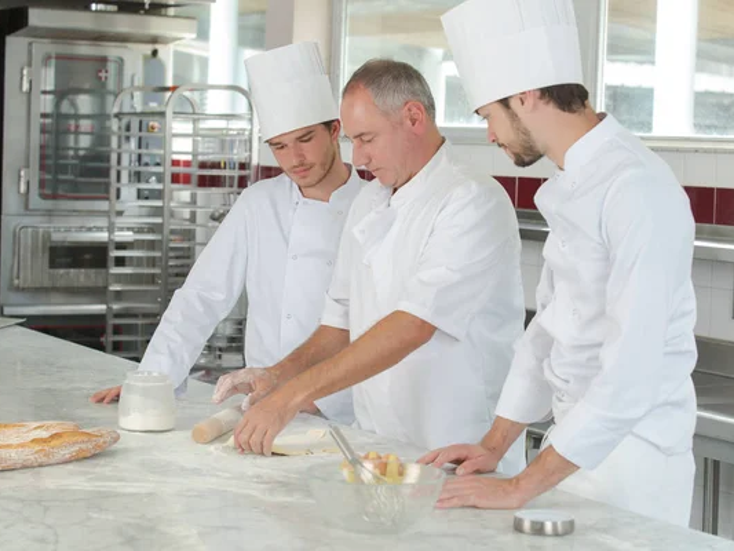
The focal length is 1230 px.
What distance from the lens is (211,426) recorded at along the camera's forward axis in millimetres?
2093

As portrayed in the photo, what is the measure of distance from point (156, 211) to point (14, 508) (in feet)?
15.5

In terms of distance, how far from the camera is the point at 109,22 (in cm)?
572

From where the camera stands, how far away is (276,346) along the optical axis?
9.64 ft

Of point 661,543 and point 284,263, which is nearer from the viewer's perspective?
point 661,543

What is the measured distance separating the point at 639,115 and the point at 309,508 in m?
2.75

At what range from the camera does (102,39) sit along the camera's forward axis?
590cm

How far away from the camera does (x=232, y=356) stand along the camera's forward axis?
20.6ft

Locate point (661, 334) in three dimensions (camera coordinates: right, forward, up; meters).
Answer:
(0.42, 1.76, -0.08)

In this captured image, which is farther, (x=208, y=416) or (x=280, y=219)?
(x=280, y=219)

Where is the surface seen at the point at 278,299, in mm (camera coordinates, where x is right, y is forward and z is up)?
(-211, 2954, -58)

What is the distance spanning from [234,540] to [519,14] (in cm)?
101

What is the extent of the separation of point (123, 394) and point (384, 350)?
1.55 ft

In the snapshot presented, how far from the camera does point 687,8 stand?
3900mm

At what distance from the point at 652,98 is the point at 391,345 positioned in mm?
2173

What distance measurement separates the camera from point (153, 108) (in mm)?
6201

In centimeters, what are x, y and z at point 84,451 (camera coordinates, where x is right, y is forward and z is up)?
(-44, 194, -28)

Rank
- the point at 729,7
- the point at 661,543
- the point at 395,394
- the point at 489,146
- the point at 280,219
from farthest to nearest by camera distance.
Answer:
the point at 489,146 → the point at 729,7 → the point at 280,219 → the point at 395,394 → the point at 661,543

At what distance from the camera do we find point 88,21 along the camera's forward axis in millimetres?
5668

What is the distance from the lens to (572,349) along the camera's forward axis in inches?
77.5

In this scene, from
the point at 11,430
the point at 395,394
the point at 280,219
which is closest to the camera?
the point at 11,430

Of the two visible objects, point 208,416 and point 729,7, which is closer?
point 208,416

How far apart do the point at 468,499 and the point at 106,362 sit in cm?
143
